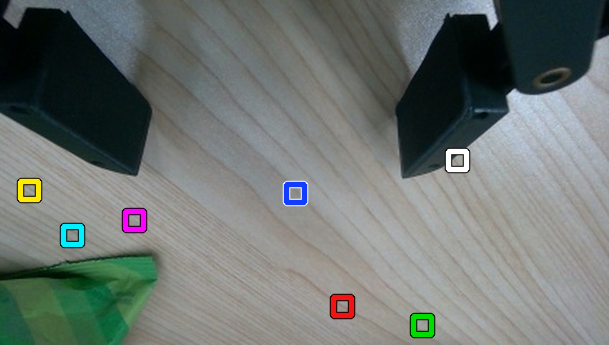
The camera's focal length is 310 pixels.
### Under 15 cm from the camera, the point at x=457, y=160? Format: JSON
{"estimate": true}

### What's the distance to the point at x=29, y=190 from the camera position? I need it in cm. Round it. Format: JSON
{"estimate_cm": 12}

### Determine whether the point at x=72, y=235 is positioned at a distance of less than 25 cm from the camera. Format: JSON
{"estimate": true}

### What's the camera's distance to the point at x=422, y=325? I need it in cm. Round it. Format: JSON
{"estimate_cm": 15}

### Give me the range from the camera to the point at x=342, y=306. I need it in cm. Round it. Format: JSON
{"estimate_cm": 15}

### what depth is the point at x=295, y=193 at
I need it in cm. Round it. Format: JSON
{"estimate_cm": 12}

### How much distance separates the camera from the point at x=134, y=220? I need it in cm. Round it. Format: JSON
{"estimate_cm": 12}

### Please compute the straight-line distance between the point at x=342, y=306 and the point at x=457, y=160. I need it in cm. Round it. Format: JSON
{"estimate_cm": 8}

